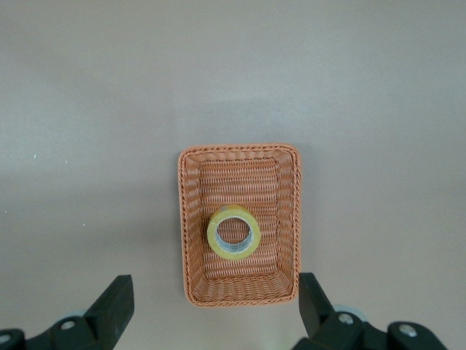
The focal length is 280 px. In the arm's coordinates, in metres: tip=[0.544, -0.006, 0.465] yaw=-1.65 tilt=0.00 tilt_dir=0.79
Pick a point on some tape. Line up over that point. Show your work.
Tape: pixel (240, 251)
Where the gripper would land: (228, 180)
Offset right in the image ≈ 0.024 m
Offset up in the image ≈ -0.147 m
Image right, in the arm's axes = (cos(yaw), sin(yaw)) = (cos(-1.65), sin(-1.65)) = (-0.079, -0.997)
Image up, in the arm's axes = (-sin(yaw), cos(yaw)) = (0.997, -0.079)
Move = offset right × image right + offset up × image up = 0.024 × (-0.079, -0.997) + (-0.147) × (0.997, -0.079) = (-0.148, -0.012) m
Goal = tip + move = (0.544, -0.006) + (-0.148, -0.012) = (0.396, -0.018) m
Distance to move = √((-0.148)² + (-0.012)²) = 0.148 m
Lined up to begin with (within 0.02 m)? 0.148 ≥ 0.02, so no
